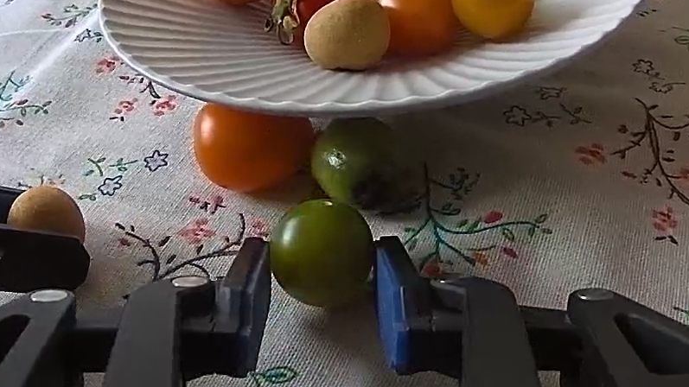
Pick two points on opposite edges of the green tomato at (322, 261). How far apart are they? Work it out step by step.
True size: about 2.5 cm
Endpoints: (322, 199), (322, 307)
Apparent size = 307 - 199 = 108 px
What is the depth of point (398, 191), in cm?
18.8
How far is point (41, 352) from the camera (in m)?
0.07
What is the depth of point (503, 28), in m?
0.20
